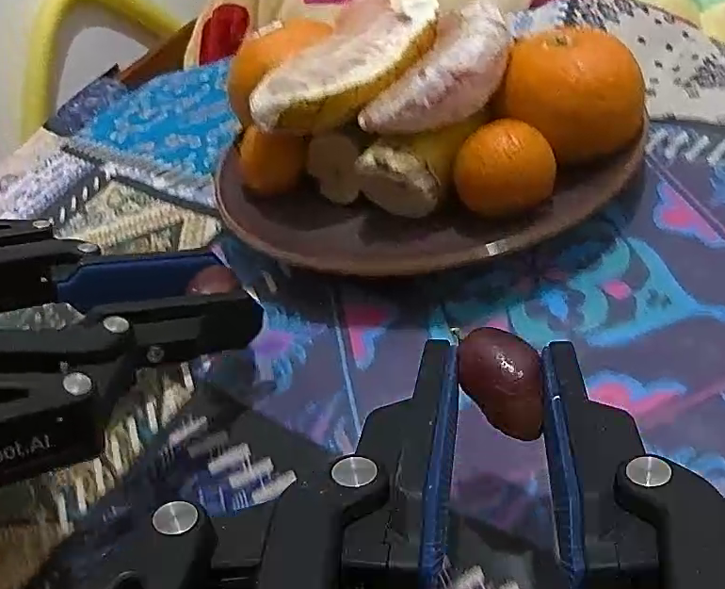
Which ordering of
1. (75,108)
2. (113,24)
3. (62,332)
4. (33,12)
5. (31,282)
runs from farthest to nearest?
(113,24) → (33,12) → (75,108) → (31,282) → (62,332)

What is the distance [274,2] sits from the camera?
680 millimetres

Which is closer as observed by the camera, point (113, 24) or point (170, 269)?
point (170, 269)

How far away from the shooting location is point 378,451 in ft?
0.298

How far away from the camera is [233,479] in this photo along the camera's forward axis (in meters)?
0.172

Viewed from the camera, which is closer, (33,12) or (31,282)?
(31,282)

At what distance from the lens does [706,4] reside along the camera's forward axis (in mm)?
393

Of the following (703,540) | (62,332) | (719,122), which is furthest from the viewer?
(719,122)

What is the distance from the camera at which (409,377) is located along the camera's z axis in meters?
0.184

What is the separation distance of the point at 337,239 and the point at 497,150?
7.1 cm

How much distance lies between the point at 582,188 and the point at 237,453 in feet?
0.501

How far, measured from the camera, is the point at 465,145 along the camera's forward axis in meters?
0.199

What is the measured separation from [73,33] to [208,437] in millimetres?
1340

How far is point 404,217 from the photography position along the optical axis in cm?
22.8

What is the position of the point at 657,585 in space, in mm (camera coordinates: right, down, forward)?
(35, 39, 61)

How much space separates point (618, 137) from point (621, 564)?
0.176 metres

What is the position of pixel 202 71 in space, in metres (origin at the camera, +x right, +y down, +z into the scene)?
(-0.126, -0.161, 0.406)

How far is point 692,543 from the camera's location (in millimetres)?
60

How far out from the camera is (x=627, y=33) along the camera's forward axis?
1.179 feet

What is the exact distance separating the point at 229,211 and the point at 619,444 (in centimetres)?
18.8

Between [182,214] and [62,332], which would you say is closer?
[62,332]

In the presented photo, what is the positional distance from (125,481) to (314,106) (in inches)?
5.85

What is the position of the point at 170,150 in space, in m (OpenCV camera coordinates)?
(-0.121, -0.084, 0.339)
